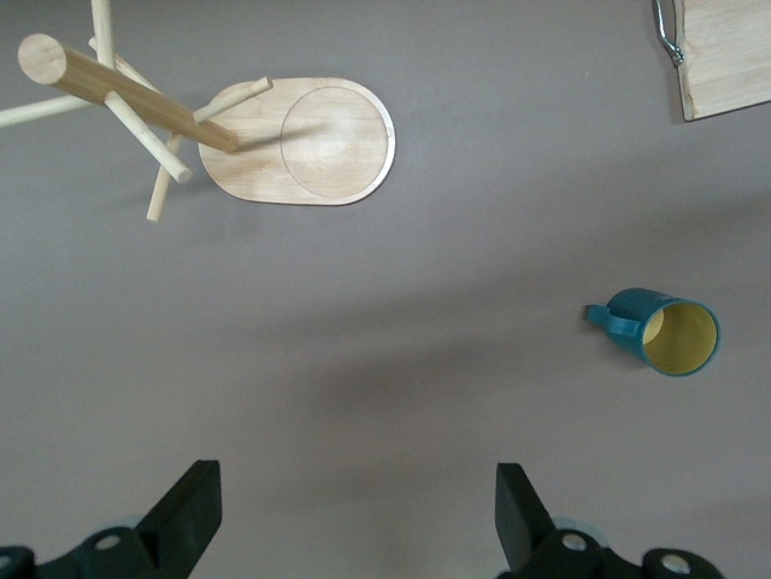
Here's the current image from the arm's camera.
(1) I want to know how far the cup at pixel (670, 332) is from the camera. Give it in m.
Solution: 0.516 meters
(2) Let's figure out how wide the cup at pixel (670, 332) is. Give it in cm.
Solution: 6.8 centimeters
